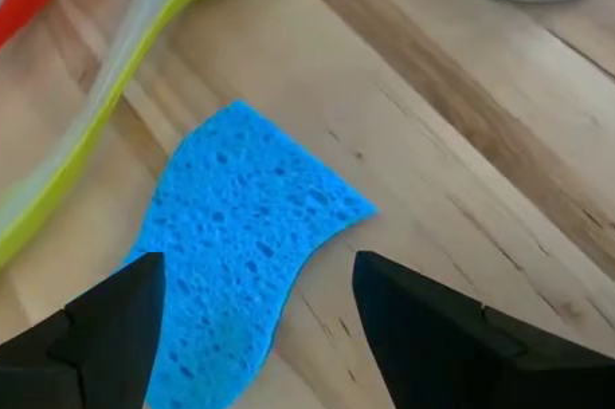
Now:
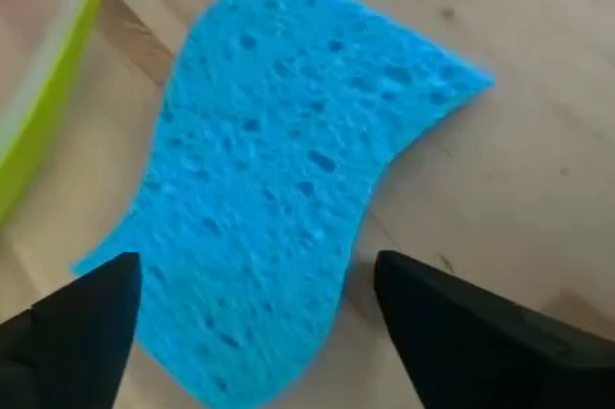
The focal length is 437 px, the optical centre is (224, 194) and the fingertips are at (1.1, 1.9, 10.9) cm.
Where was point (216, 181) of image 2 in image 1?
[189, 254]
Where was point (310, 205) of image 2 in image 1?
[253, 278]
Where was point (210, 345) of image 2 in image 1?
[171, 374]
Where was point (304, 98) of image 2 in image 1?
[255, 203]
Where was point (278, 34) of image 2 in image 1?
[243, 156]
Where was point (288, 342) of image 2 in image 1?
[229, 376]
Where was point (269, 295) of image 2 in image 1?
[218, 340]
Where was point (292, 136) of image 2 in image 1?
[245, 228]
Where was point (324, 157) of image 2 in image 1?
[266, 246]
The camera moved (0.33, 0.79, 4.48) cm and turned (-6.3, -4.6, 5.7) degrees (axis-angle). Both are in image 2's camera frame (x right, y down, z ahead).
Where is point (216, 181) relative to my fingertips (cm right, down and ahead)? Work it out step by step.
In image 1: (189, 254)
Lens distortion: small
With the camera's turn undone = (189, 254) rotated by (6.3, 4.6, -5.7) degrees = (228, 207)
Disparity in y = 207 - 181 = 26 px
Pixels from centre = 207 - 194 = 13 px
Depth = (focal length * move down - pixels from centre * move ahead) / disparity = (437 * 0.79 - 13 * 4.48) / 26 = (345.23 - 58.24) / 26 = 286.99 / 26 = 11.0 cm
Right of the camera = (x - centre x) * depth / focal length = (216 - 224) * 11.0 / 437 = -0.2 cm
Down from the camera = (y - centre y) * depth / focal length = (181 - 194) * 11.0 / 437 = -0.3 cm
Offset = (right, down, depth) - fingertips = (-0.2, -0.3, 11.0) - (1.1, 1.9, 10.9) = (-1.3, -2.2, 0.1) cm
Would closing now pinch that exact spot? no
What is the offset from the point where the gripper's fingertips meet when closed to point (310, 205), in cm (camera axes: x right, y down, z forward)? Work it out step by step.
In image 1: (253, 278)
Lens distortion: small
With the camera's turn undone = (253, 278) rotated by (6.3, 4.6, -5.7) degrees = (294, 225)
Disparity in y = 225 - 205 = 20 px
Pixels from centre = 225 - 194 = 31 px
Depth = (focal length * move down - pixels from centre * move ahead) / disparity = (437 * 0.79 - 31 * 4.48) / 20 = (345.23 - 138.88) / 20 = 206.35 / 20 = 10.3 cm
Right of the camera = (x - centre x) * depth / focal length = (310 - 224) * 10.3 / 437 = 2.0 cm
Down from the camera = (y - centre y) * depth / focal length = (205 - 194) * 10.3 / 437 = 0.3 cm
Offset = (right, down, depth) - fingertips = (2.0, 0.3, 10.3) - (1.1, 1.9, 10.9) = (0.9, -1.6, -0.6) cm
Would closing now pinch that exact spot? maybe
